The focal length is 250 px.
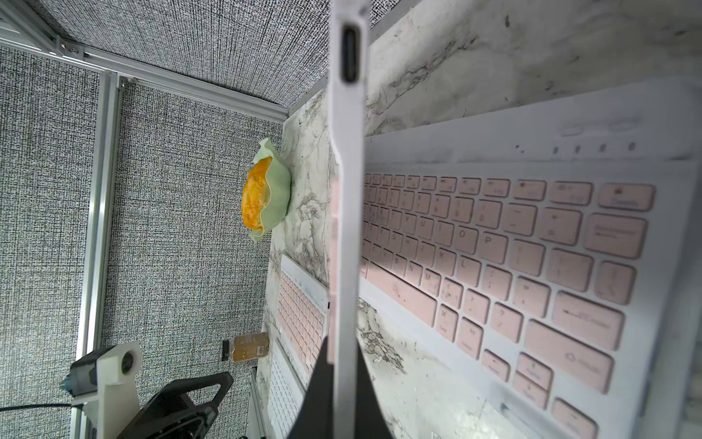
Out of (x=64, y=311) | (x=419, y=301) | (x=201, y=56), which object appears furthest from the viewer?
(x=64, y=311)

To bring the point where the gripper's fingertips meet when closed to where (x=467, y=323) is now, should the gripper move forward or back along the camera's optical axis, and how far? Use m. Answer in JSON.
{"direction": "forward", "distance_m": 0.057}

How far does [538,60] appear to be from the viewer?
14.3 cm

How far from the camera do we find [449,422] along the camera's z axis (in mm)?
174

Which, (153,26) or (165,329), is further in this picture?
(165,329)

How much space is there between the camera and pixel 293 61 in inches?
19.36

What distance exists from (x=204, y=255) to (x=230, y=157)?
274 millimetres

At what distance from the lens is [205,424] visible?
0.270m

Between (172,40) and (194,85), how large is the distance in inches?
5.94

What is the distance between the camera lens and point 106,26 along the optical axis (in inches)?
17.90

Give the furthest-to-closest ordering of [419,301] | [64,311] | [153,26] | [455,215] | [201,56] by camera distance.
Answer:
[64,311]
[201,56]
[153,26]
[419,301]
[455,215]

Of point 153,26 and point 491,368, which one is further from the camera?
point 153,26

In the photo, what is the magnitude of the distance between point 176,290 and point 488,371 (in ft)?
2.538

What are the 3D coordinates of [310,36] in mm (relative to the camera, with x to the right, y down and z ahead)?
(-52, -275, 408)

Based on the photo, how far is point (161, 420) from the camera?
256mm

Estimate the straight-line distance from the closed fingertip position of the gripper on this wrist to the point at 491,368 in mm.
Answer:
97

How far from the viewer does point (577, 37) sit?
0.421ft

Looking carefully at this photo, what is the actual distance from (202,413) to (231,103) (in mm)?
656

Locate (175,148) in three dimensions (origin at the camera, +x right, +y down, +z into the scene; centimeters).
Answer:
(-44.1, -16.1, 65.1)

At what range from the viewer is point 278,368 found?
0.528 m

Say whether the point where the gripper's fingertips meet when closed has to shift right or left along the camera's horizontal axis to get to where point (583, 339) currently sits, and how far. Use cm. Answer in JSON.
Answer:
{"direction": "right", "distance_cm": 10.1}

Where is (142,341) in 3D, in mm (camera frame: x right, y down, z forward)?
(-532, 317, 652)

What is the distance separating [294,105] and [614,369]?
697mm

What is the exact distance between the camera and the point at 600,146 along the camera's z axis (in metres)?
0.105

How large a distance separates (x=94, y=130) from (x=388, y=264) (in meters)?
0.745

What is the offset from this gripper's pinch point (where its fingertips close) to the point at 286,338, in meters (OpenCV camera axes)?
(-0.116, 0.188, 0.409)

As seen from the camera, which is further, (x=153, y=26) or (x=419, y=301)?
(x=153, y=26)
